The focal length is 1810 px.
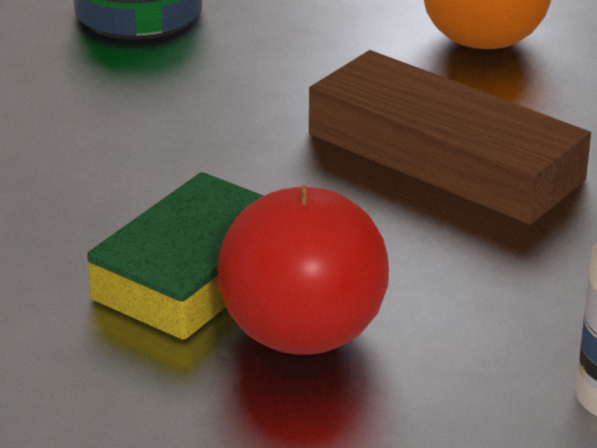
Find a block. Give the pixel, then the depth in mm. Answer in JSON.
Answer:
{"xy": [450, 135], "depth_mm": 1012}

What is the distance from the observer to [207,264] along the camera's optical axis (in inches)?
35.78

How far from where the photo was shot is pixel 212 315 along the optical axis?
918mm

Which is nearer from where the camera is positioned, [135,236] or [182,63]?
[135,236]

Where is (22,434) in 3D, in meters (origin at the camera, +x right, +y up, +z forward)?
(-0.129, -0.099, 0.845)

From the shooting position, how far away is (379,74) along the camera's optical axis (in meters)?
1.07

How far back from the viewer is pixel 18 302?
3.059 feet

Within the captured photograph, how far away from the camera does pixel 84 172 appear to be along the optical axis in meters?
1.04

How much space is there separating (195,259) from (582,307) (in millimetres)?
200

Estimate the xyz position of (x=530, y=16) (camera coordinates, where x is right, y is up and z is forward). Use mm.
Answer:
(145, 130, 1130)

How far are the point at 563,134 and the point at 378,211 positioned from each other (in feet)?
0.37

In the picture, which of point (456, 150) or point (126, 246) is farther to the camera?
point (456, 150)

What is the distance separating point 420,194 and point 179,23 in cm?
24.2

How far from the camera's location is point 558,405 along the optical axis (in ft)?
2.84

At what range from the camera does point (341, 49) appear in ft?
3.82

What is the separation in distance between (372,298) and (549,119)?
0.21 metres

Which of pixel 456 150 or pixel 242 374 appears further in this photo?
pixel 456 150

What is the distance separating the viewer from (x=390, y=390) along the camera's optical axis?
34.42 inches
